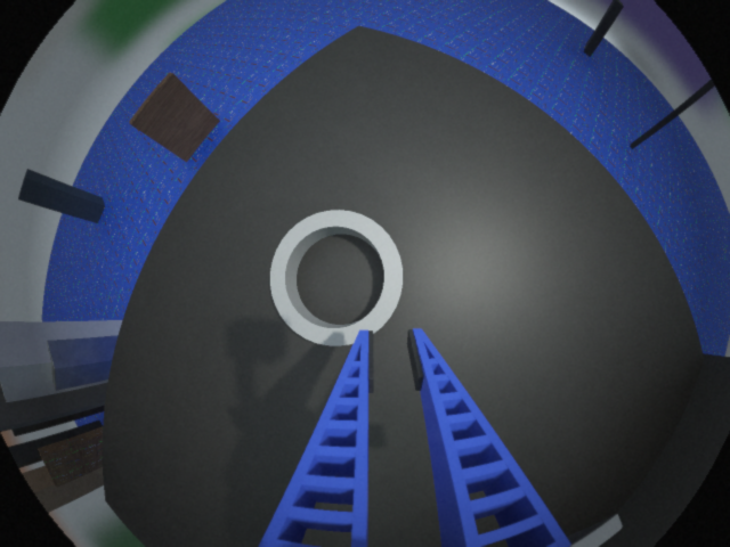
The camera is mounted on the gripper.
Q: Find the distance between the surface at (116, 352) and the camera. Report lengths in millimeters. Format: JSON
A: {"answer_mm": 231}
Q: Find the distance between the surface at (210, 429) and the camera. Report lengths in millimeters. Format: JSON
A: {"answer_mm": 204}
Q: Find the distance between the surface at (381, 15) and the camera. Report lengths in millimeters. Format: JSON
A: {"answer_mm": 1199}
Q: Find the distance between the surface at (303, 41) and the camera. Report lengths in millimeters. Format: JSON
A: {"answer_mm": 1231}
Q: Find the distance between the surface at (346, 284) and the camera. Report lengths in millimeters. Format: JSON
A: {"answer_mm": 202}
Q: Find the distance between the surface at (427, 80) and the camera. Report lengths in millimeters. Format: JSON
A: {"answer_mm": 214}
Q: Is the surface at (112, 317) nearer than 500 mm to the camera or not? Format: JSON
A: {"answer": false}
